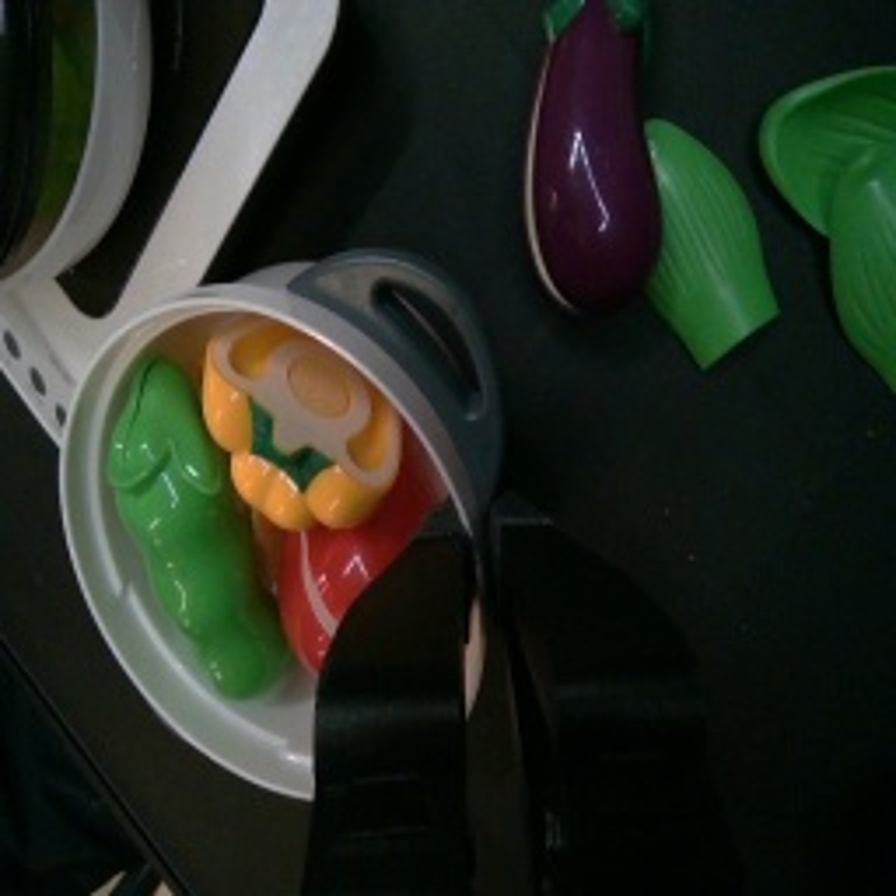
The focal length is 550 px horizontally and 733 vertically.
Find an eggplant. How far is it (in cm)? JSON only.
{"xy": [593, 201], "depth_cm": 14.4}
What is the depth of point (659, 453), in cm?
17.9
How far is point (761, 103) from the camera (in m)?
0.16
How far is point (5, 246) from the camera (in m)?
0.14
